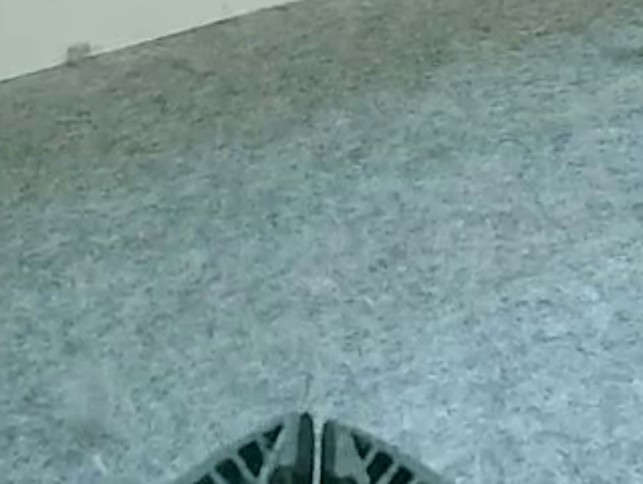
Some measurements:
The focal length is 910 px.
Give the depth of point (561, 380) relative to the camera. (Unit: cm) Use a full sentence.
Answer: The depth of point (561, 380) is 24.2 cm.
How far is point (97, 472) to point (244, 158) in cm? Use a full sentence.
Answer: distance from point (97, 472) to point (244, 158) is roughly 14.2 cm
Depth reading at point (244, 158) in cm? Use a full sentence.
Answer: The z-distance from the camera to point (244, 158) is 34.9 cm.
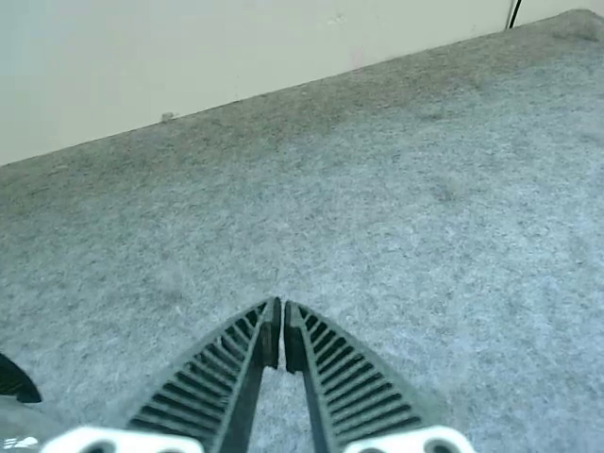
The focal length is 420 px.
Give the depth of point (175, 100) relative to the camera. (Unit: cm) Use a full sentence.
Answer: The depth of point (175, 100) is 40.9 cm.
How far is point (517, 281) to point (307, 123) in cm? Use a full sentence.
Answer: distance from point (517, 281) to point (307, 123) is roughly 22.6 cm
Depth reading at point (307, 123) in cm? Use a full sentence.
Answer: The z-distance from the camera to point (307, 123) is 38.0 cm.
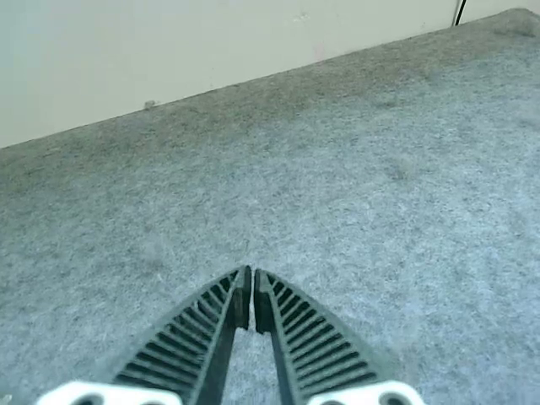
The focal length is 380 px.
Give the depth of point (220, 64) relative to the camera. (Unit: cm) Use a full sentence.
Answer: The depth of point (220, 64) is 41.5 cm.
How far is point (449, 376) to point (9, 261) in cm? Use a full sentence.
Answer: distance from point (449, 376) to point (9, 261) is roughly 29.2 cm
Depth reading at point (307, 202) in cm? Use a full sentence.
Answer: The z-distance from the camera to point (307, 202) is 27.8 cm.
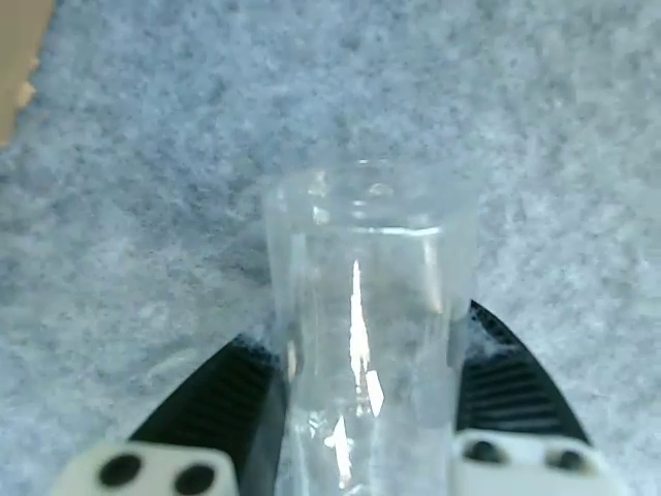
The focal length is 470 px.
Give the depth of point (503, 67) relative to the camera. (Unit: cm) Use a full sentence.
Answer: The depth of point (503, 67) is 10.2 cm.
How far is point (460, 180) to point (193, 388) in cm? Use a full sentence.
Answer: distance from point (460, 180) to point (193, 388) is roughly 7.6 cm
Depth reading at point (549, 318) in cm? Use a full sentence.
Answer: The z-distance from the camera to point (549, 318) is 12.9 cm.
